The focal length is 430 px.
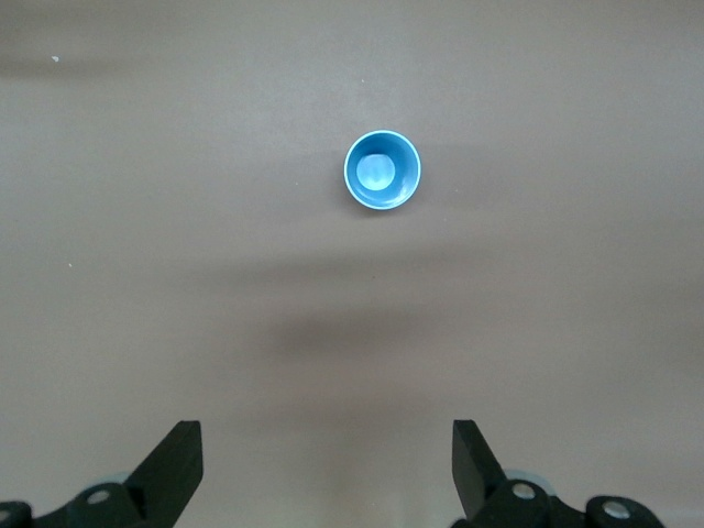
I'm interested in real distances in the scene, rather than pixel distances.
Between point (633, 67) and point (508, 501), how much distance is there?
595 millimetres

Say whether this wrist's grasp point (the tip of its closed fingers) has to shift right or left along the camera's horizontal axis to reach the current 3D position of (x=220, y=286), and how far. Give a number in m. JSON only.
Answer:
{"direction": "left", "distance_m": 0.167}

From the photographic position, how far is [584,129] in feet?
1.739

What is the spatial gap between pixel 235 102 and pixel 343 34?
15.1 cm

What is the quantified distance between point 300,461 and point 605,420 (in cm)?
45.3

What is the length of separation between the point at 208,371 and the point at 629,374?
0.598m

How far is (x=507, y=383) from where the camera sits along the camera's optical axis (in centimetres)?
60.5

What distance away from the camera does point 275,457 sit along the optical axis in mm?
620

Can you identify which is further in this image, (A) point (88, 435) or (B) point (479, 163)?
(A) point (88, 435)

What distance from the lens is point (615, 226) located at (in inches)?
22.00

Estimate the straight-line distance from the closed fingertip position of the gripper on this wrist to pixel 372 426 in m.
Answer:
0.480

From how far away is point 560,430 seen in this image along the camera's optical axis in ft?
2.052

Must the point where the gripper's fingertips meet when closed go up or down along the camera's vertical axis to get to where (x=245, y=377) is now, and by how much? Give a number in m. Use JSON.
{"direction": "down", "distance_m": 0.089}

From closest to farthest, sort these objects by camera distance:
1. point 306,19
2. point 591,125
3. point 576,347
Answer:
point 306,19 → point 591,125 → point 576,347

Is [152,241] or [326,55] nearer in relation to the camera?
[326,55]

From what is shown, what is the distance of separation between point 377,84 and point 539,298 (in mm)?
352

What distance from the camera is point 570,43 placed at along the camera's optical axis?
0.508 m

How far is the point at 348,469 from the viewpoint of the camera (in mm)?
629

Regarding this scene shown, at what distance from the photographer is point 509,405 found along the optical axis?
613 mm

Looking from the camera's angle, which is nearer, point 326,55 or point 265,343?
point 326,55

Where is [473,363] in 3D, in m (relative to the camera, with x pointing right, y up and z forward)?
(0.165, -0.133, 0.597)

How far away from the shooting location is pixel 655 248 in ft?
1.860

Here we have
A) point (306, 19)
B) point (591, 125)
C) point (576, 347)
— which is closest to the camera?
point (306, 19)

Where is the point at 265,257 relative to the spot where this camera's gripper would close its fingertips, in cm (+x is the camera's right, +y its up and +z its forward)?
(-10.6, 7.6, 39.0)

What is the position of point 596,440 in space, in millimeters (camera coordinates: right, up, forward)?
(360, -257, 631)

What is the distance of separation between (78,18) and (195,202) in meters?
0.240

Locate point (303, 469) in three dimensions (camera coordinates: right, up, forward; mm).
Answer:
(-77, -296, 626)
